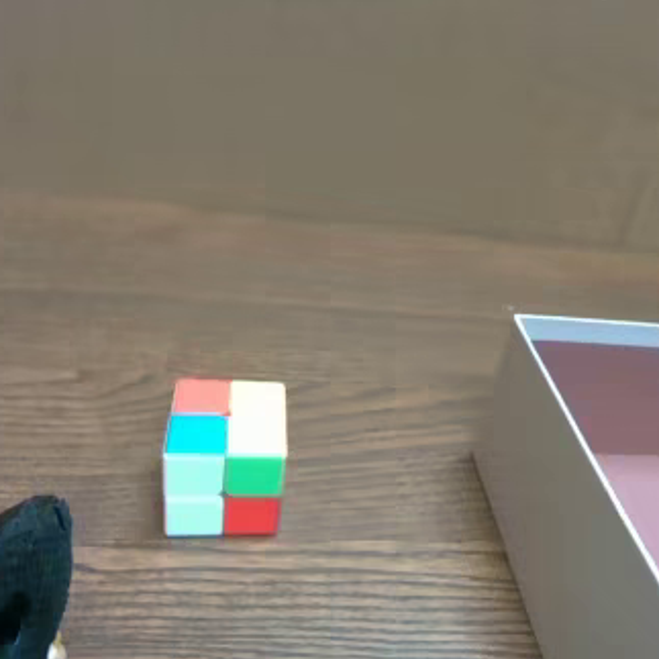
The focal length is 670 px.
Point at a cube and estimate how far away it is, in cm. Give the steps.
Pixel: (225, 433)
Edges: (225, 380), (225, 533)
Apparent size = 533 − 380 = 153 px
Real size ≈ 6.7 cm
Distance from the camera = focal length × real size ÷ apparent size = 670 × 6.7 ÷ 153 = 29.3 cm
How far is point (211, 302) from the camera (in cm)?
46.0
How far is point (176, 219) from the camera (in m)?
0.560
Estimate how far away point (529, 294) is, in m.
0.556
